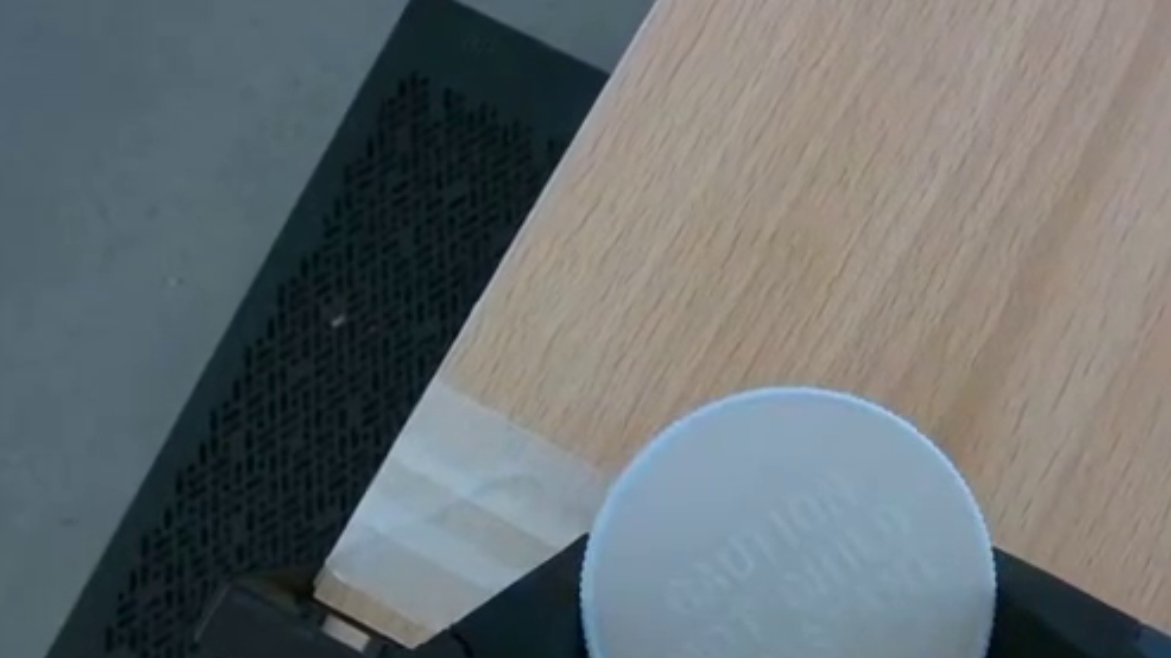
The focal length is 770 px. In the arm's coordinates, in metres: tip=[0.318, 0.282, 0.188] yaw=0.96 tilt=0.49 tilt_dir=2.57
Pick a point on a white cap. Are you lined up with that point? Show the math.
White cap: at (787, 587)
Spot straight below the gripper: (767, 566)
Offset right in the picture ≈ 0.000 m
Offset up in the picture ≈ -0.001 m
Picture right, in the arm's axes = (cos(yaw), sin(yaw)) = (cos(0.96), sin(0.96)) = (0.574, 0.819)
Picture up, in the arm's axes = (-sin(yaw), cos(yaw)) = (-0.819, 0.574)
Move = offset right × picture right + offset up × picture up = 0.000 × (0.574, 0.819) + (-0.001) × (-0.819, 0.574) = (0.001, -0.001) m
Target = tip + move = (0.318, 0.282) + (0.001, -0.001) = (0.319, 0.281) m
Length of the move = √(0.001² + (-0.001)²) = 0.001 m
Lined up (within 0.02 m)? 0.001 < 0.02, so yes
